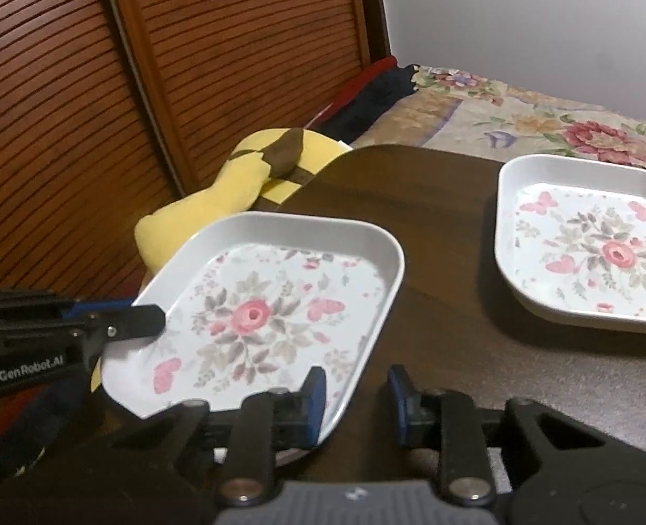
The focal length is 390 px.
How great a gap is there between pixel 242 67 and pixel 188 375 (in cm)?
76.0

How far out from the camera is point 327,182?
28.9cm

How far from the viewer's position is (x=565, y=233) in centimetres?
19.2

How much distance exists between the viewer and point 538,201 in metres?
0.22

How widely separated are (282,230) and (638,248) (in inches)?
8.25

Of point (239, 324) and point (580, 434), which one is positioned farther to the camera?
point (239, 324)

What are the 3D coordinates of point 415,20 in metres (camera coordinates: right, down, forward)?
(0.413, -1.183, 1.571)

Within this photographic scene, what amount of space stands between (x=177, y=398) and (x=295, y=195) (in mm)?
174

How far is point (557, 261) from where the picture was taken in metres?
0.18

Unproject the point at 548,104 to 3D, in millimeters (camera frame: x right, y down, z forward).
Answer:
(695, -515, 998)

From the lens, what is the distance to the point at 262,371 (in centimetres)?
16.2

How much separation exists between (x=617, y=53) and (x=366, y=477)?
1.83 metres

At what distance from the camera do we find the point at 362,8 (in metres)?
0.97

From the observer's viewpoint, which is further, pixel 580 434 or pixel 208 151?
pixel 208 151

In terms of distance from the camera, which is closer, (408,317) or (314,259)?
(408,317)

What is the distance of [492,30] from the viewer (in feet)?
4.55

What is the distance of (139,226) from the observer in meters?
0.41

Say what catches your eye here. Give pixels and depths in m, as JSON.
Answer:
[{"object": "dark wooden table", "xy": [461, 265], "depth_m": 0.191}]
